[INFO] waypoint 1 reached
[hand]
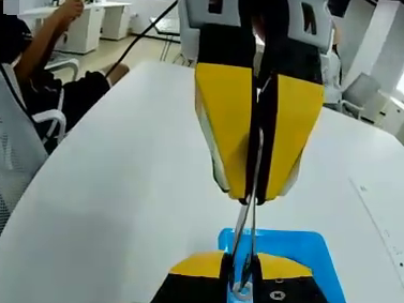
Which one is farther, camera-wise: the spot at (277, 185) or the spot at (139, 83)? the spot at (139, 83)
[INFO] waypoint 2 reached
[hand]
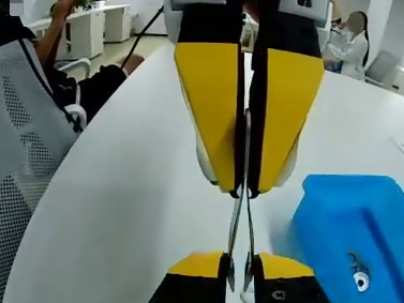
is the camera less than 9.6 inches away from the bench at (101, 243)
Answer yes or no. yes
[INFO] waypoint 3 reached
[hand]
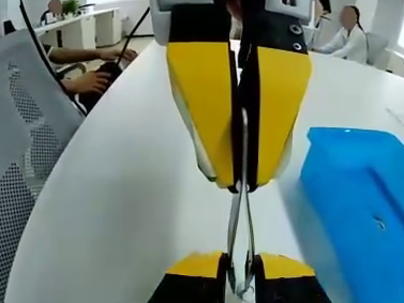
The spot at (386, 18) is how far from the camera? 98.2 inches
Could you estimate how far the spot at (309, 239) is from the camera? 6.1 inches
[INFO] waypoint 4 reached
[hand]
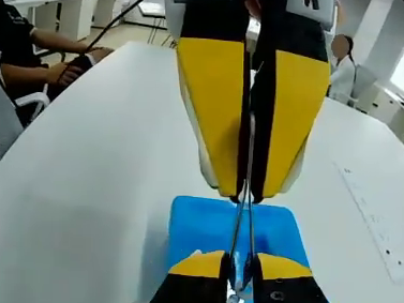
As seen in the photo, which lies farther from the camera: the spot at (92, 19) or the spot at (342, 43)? the spot at (92, 19)
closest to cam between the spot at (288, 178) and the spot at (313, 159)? the spot at (288, 178)
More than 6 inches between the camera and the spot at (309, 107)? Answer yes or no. no
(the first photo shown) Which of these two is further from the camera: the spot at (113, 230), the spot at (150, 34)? the spot at (150, 34)
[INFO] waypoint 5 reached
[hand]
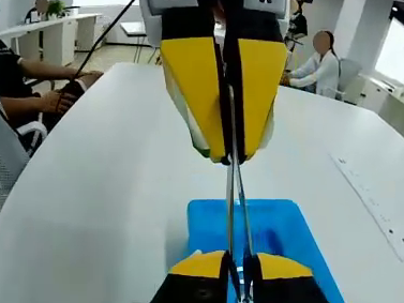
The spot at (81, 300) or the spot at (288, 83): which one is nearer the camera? the spot at (81, 300)
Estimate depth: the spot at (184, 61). 3.2 inches
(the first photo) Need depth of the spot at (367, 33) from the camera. 121.5 inches
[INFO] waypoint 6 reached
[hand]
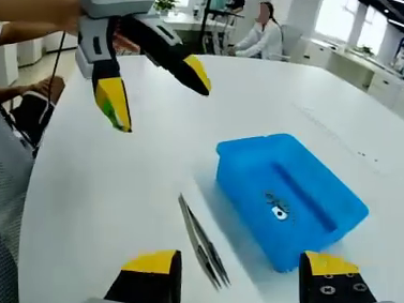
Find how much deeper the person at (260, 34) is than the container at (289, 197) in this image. 72.2 inches
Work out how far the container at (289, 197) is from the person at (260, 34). 90.5 inches
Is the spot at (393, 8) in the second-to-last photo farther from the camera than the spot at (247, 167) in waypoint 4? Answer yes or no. yes
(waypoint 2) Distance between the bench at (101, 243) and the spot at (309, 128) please 13.3 inches
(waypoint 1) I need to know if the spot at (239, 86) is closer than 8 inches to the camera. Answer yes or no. yes
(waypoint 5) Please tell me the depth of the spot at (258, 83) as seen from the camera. 3.2 inches
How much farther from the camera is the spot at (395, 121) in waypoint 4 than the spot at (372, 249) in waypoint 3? 78.7 inches
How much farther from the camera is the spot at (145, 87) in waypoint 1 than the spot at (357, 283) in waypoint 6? 19.1 inches
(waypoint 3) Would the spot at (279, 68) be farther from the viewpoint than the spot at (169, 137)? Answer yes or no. no
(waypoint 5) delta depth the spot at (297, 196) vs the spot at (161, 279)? 5.0 inches
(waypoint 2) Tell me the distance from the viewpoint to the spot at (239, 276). 6.1 inches
